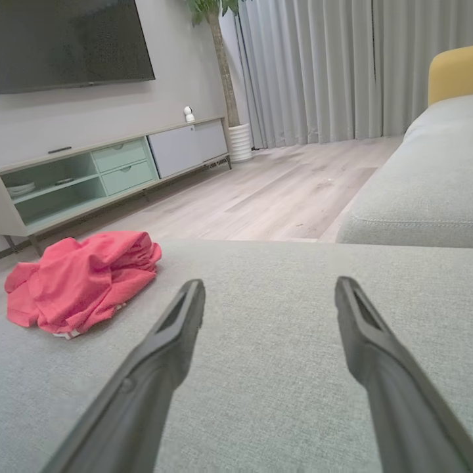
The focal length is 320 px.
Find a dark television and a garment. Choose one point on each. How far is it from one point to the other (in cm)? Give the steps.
Dark television: at (56, 43), depth ≈ 195.9 cm
Garment: at (67, 290), depth ≈ 36.1 cm
Gap in the image plane ≈ 177.4 cm
Depth gap = 195.9 − 36.1 = 159.8 cm
Straight-line distance = √(gap in the image plane² + depth gap²) = √(177.4² + 159.8²) = 238.8 cm
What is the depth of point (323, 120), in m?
3.676
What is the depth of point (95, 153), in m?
2.019
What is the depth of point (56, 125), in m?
2.101
